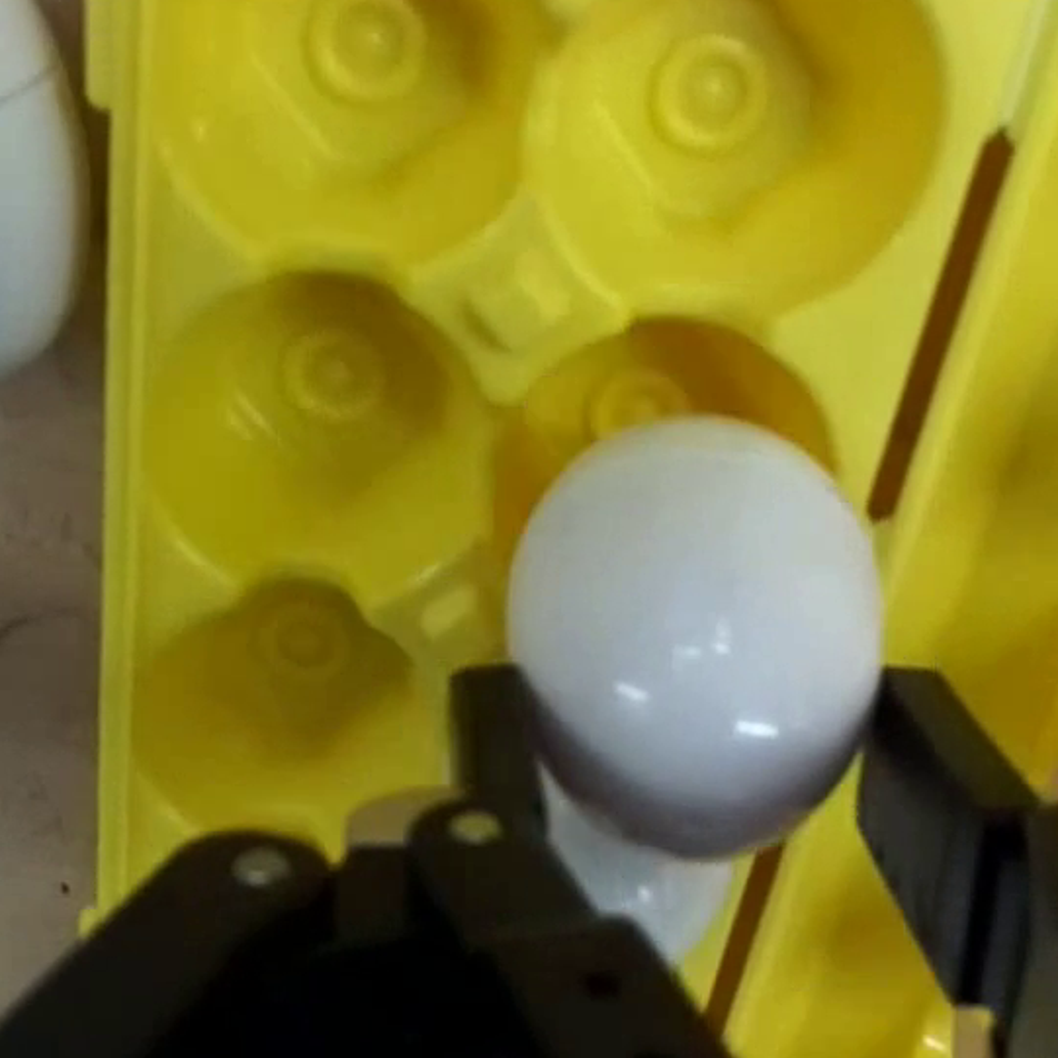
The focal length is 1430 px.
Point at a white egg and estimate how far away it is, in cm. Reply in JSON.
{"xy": [701, 620], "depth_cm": 15.8}
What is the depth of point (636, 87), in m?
0.177
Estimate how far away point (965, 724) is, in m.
0.151
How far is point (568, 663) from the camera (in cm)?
16.3
